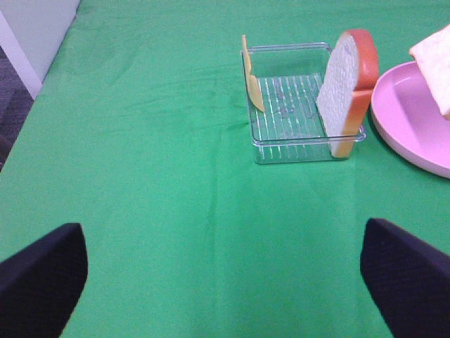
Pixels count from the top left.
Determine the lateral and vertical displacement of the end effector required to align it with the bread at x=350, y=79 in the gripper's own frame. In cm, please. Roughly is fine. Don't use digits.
right fourteen centimetres and up one centimetre
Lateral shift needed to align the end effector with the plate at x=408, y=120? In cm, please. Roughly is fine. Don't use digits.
right twenty-six centimetres
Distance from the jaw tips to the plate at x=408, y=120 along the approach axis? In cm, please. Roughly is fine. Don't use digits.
thirty-six centimetres
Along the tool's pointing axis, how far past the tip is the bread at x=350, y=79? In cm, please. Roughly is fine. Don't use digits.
twenty-seven centimetres
